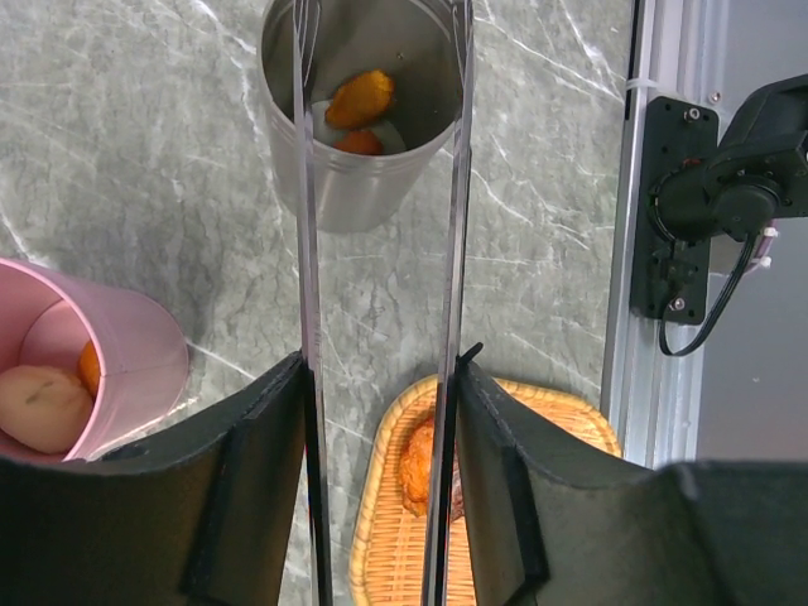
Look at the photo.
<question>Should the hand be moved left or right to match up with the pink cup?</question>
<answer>Left</answer>
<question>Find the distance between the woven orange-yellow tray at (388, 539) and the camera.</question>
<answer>About 35.3 cm</answer>
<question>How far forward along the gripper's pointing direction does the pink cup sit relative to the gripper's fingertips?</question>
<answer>About 12.1 cm</answer>
